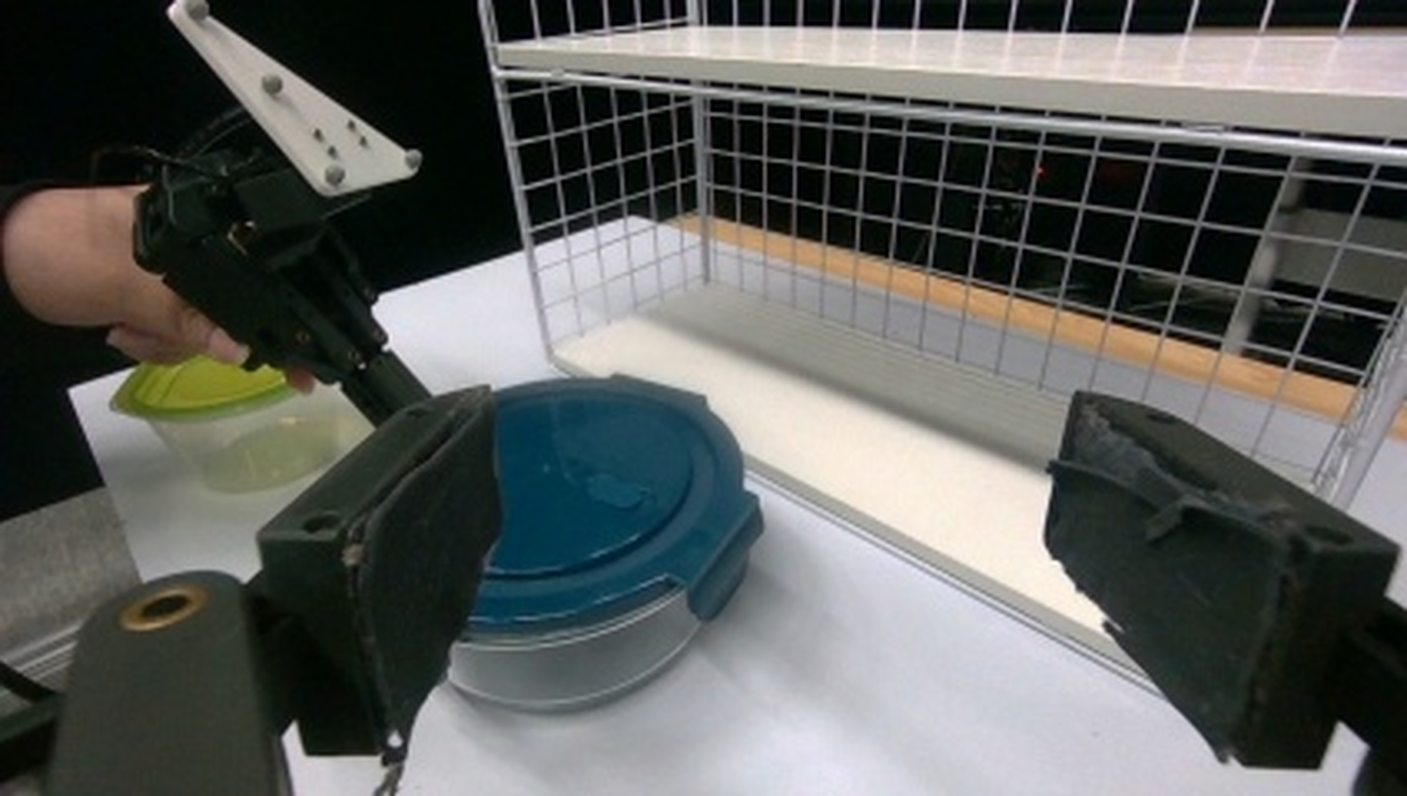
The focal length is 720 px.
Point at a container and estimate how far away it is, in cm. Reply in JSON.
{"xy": [602, 512], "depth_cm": 25.1}
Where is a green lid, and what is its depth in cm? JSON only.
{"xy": [214, 412], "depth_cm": 34.3}
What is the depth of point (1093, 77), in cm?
20.6
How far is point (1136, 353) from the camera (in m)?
0.466
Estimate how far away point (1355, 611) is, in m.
0.061
